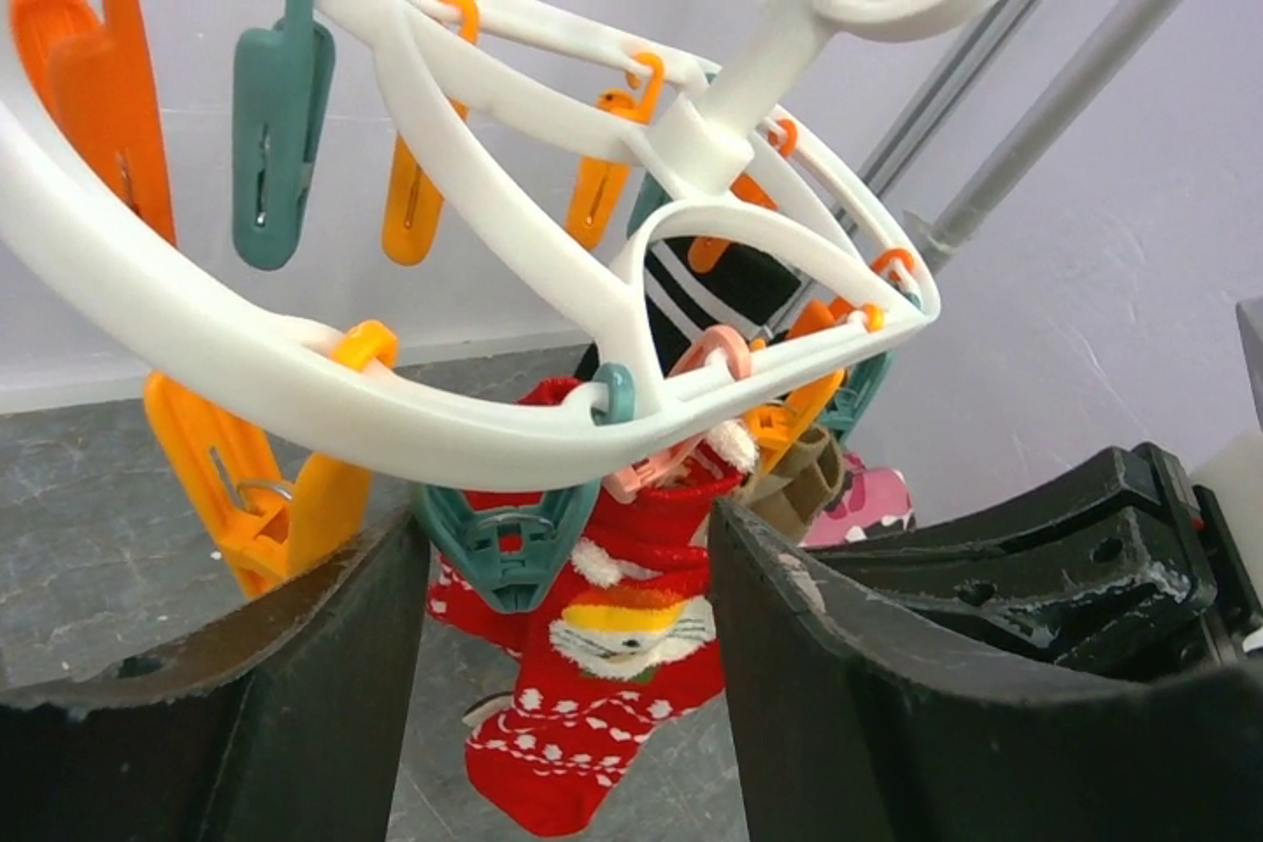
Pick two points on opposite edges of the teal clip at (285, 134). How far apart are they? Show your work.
Actual size ≈ 1.9 cm
Edges: (234, 133), (320, 136)
Apparent size = √((320 − 234)² + (136 − 133)²) = 86 px
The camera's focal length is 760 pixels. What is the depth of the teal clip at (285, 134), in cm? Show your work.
Depth = focal length × actual size / apparent size = 760 × 1.9 / 86 = 16.8 cm
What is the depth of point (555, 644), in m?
0.28
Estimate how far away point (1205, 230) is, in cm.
56.8
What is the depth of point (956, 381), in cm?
76.0
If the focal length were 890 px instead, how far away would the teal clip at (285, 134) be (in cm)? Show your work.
Depth = focal length × actual size / apparent size = 890 × 1.9 / 86 = 19.7 cm
